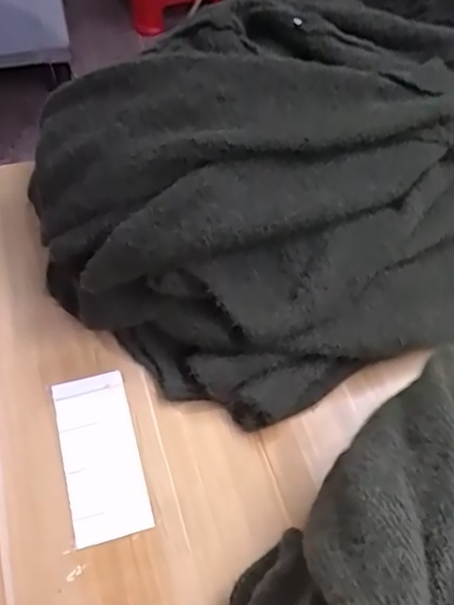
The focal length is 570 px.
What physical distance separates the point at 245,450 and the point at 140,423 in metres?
0.12

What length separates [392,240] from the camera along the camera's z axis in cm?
58.4

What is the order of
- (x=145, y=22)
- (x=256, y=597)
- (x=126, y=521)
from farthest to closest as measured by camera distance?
1. (x=145, y=22)
2. (x=126, y=521)
3. (x=256, y=597)

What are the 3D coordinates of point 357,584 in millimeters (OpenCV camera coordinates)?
(84, 182, 340)

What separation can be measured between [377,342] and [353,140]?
0.21m

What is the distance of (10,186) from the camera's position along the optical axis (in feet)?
2.72

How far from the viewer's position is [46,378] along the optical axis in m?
0.71

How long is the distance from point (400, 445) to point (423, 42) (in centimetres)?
50.6

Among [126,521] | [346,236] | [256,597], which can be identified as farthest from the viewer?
[346,236]

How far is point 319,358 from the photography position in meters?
0.59

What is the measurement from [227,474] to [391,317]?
23.9 centimetres

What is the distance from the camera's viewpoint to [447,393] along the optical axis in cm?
46.8

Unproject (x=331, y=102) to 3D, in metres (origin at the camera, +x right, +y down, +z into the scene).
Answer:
(0.111, -0.207, 0.621)

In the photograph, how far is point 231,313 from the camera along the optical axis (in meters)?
0.58

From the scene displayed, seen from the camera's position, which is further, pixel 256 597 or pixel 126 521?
pixel 126 521

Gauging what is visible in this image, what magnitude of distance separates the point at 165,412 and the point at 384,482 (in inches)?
11.31

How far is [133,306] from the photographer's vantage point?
0.61 m

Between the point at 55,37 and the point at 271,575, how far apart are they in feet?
5.47

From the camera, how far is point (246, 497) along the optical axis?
0.57m

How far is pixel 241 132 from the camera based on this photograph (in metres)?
0.57

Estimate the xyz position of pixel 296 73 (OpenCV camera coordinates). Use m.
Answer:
(0.074, -0.234, 0.622)

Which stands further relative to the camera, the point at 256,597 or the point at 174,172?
the point at 174,172

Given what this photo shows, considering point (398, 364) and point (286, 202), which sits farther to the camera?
point (398, 364)
